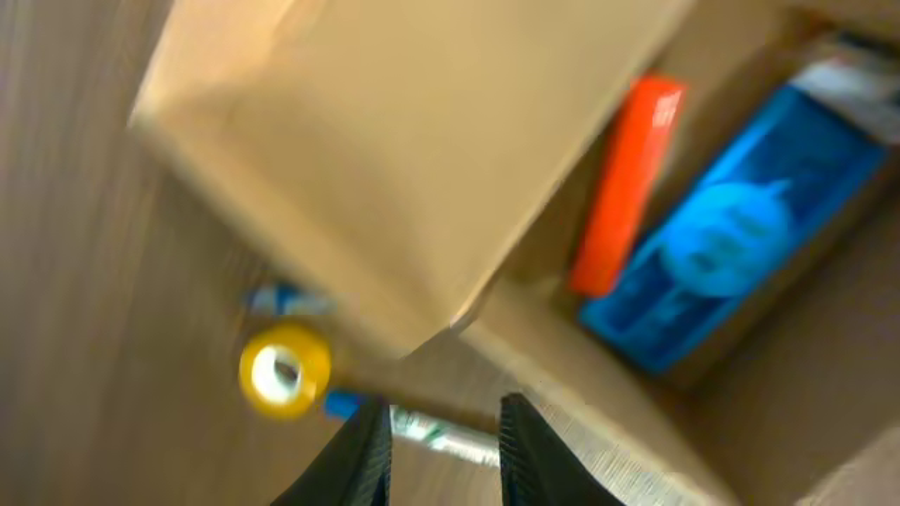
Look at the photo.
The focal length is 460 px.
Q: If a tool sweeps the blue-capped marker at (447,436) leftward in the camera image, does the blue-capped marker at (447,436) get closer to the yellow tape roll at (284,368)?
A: Yes
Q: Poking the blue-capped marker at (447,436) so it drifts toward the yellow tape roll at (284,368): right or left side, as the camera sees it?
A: Right
